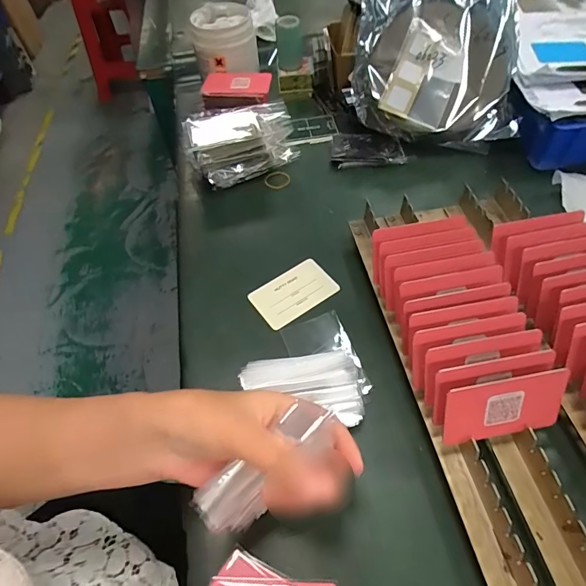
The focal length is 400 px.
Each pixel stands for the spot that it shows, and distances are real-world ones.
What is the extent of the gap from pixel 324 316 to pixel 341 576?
212 mm

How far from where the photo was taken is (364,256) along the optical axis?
0.415 m

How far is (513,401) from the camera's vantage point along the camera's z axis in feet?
0.900

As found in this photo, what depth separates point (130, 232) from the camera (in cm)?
157.3

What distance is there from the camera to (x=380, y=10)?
0.535 meters

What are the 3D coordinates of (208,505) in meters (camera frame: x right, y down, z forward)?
(-0.052, 0.131, 0.247)

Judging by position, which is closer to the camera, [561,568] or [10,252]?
[561,568]

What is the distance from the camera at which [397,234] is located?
34.4 cm

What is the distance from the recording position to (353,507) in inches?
12.13

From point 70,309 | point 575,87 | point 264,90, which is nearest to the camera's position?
point 575,87

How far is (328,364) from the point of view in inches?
13.14

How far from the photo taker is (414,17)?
1.648 ft

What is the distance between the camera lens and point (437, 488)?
0.299 meters

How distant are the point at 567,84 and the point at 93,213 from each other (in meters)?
1.745

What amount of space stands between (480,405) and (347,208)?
27.4cm

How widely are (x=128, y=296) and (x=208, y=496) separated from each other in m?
1.257

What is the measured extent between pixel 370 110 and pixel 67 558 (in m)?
0.602

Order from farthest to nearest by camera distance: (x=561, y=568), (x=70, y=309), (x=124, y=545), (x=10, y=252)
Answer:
(x=10, y=252)
(x=70, y=309)
(x=124, y=545)
(x=561, y=568)

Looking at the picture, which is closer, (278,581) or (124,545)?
(278,581)

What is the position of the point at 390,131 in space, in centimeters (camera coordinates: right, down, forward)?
(13.1, -21.8, 53.8)

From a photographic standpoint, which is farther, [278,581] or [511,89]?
[511,89]

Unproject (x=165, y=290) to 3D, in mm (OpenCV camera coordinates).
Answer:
(-453, -10, 1414)

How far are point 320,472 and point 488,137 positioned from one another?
486 millimetres
